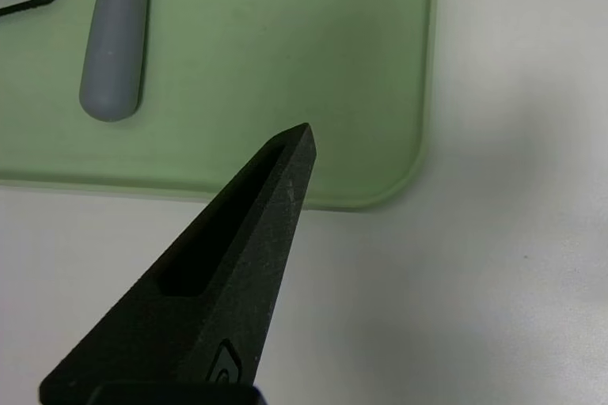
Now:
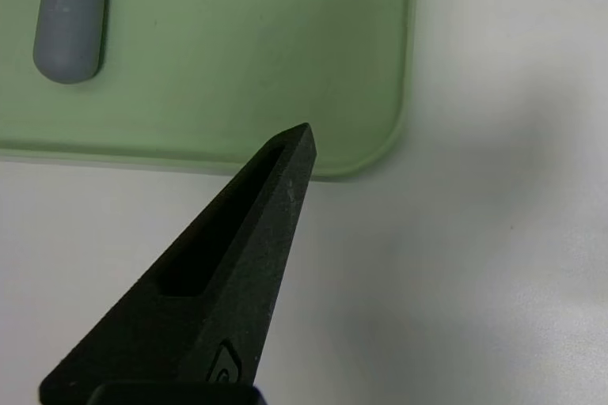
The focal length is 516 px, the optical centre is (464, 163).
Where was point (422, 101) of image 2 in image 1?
[437, 131]
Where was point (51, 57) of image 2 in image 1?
[95, 97]
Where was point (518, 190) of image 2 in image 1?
[528, 211]
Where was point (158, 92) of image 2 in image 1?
[193, 126]
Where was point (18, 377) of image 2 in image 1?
hidden
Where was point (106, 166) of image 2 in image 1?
[145, 195]
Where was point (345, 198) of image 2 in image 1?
[367, 222]
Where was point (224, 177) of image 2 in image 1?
hidden
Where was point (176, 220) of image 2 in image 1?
hidden
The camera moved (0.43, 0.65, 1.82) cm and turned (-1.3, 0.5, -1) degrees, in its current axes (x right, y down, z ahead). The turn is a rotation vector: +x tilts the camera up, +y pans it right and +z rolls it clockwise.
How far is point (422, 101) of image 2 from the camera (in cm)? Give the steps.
In image 1: (437, 131)
Lens distortion: small
With the camera's turn undone = (437, 131) rotated by (1.3, -0.5, 1) degrees = (433, 119)
Parallax in y = 119 - 101 = 18 px
Pixels from centre = 119 - 163 = -44 px
Depth = (focal length · move down - pixels from centre · move ahead) / parallax = (516 · 0.65 - (-44) · 1.82) / 18 = (335.4 - (-80.08)) / 18 = 415.48 / 18 = 23.1 cm
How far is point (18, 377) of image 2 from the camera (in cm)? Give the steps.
In image 1: hidden, so can't triangulate
Depth by eye ≈ 23.6 cm
